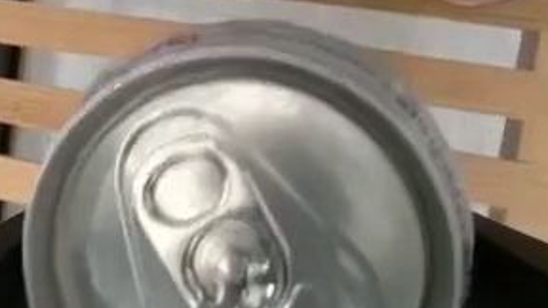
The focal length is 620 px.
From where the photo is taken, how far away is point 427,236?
8.9 cm

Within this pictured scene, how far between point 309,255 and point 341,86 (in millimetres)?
23

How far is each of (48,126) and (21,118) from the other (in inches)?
0.40

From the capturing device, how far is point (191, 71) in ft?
0.274

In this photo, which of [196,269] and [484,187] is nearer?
[196,269]

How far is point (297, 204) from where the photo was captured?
0.086m

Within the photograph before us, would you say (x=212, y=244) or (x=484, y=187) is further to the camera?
(x=484, y=187)

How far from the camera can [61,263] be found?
8.6 cm

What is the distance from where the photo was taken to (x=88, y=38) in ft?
0.654

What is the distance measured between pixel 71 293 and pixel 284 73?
1.72 inches

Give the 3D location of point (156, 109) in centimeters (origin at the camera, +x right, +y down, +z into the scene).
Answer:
(-1.6, -0.6, 8.4)

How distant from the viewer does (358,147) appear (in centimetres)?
8.7

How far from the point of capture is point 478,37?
0.653ft

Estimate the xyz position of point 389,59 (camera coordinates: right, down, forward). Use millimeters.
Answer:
(35, -29, 198)

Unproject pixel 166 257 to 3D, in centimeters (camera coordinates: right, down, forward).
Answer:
(-1.5, 1.4, 8.5)

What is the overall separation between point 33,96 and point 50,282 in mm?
132

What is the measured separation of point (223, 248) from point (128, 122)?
0.071 feet

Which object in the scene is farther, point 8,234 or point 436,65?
point 436,65

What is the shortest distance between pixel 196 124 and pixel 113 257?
0.073 feet

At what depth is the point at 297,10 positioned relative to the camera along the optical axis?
20.4cm

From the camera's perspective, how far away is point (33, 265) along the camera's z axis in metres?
0.084
